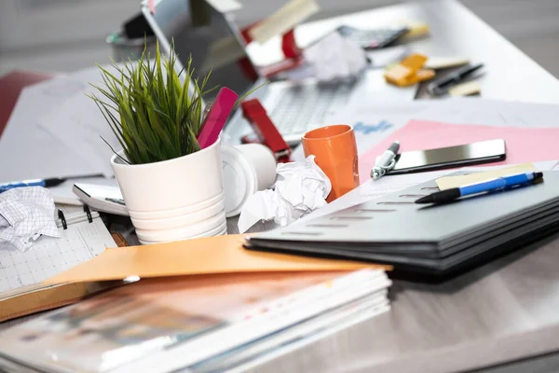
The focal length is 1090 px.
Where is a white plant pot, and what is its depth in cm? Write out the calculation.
Pixel: (173, 194)
Opposite edges: (123, 196), (223, 192)
Apparent size = √((223 − 123)² + (196 − 192)²) = 100 px
True size ≈ 9.5 cm
Depth = focal length × true size / apparent size = 1090 × 9.5 / 100 = 103.5 cm
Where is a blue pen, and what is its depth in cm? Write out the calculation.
Pixel: (481, 187)
Opposite edges: (415, 201), (542, 173)
Apparent size = √((542 − 415)² + (201 − 173)²) = 130 px
True size ≈ 11.5 cm
Depth = focal length × true size / apparent size = 1090 × 11.5 / 130 = 96.4 cm
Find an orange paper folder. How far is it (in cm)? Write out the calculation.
Pixel: (195, 260)
Opposite edges: (44, 283), (385, 266)
Apparent size = √((385 − 44)² + (283 − 266)²) = 341 px
True size ≈ 30.3 cm
Depth = focal length × true size / apparent size = 1090 × 30.3 / 341 = 96.9 cm
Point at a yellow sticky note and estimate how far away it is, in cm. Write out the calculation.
Pixel: (482, 176)
Opposite edges: (437, 185), (535, 167)
Apparent size = √((535 − 437)² + (185 − 167)²) = 100 px
True size ≈ 9.1 cm
Depth = focal length × true size / apparent size = 1090 × 9.1 / 100 = 99.2 cm
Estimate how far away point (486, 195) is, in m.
0.968
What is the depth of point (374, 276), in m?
0.891
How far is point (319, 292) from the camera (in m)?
0.873
